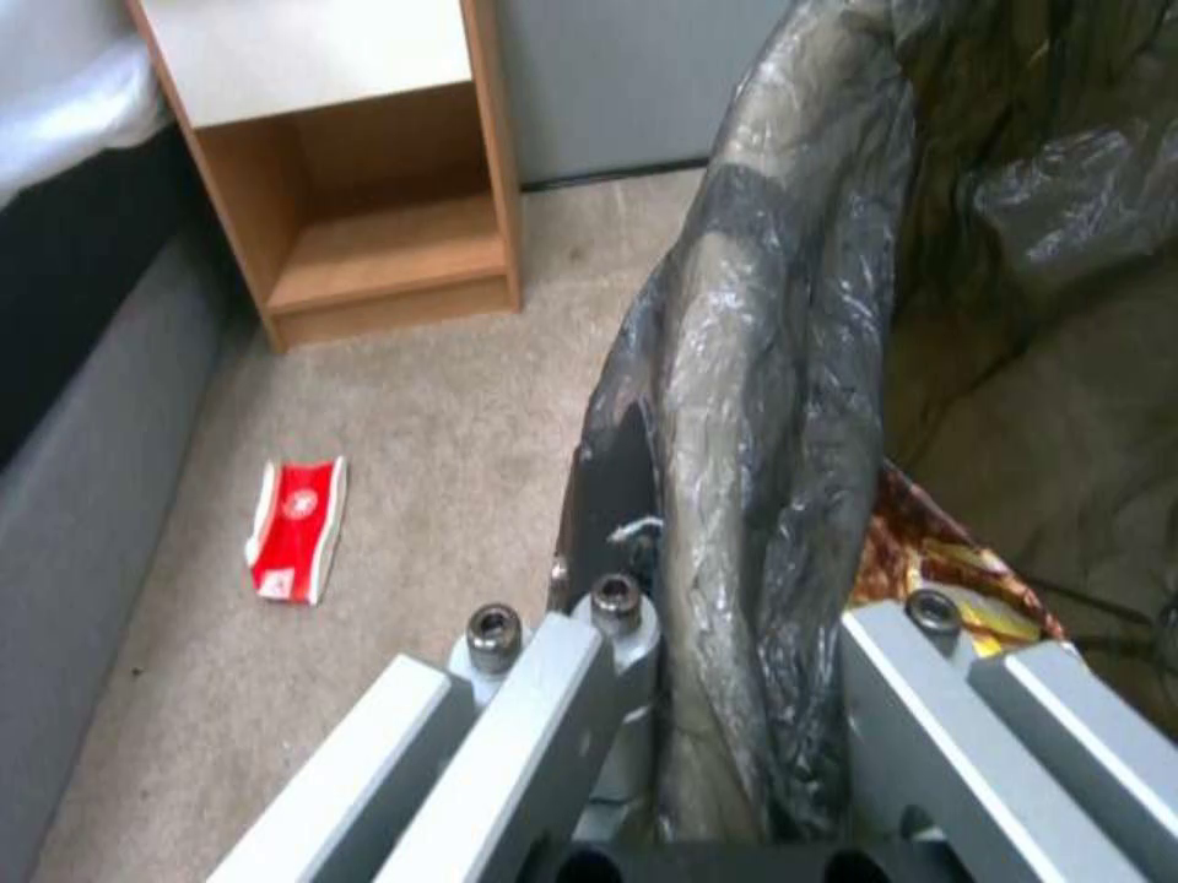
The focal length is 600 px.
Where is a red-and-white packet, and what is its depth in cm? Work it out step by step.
Pixel: (300, 504)
Endpoints: (255, 515), (337, 536)
Size in pixels = √((337 - 255)² + (536 - 515)²) = 85 px
Actual size ≈ 10.5 cm
Depth = focal length · actual size / size in pixels = 600 · 10.5 / 85 = 74.1 cm
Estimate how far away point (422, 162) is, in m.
1.113
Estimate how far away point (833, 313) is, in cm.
12.9
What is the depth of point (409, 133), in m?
1.083
